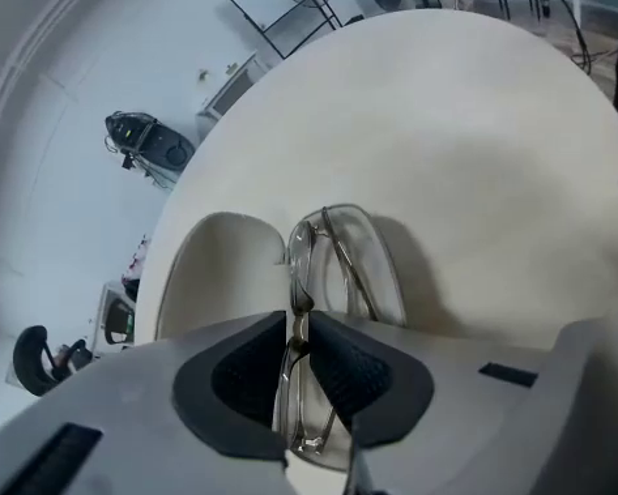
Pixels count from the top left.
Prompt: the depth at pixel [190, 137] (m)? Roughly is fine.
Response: 1.9 m

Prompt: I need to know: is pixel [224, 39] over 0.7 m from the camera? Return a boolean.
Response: True

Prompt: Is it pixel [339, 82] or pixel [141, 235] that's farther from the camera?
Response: Pixel [141, 235]

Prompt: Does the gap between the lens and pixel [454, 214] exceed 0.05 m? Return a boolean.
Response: True

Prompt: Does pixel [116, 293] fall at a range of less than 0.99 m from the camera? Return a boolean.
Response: False

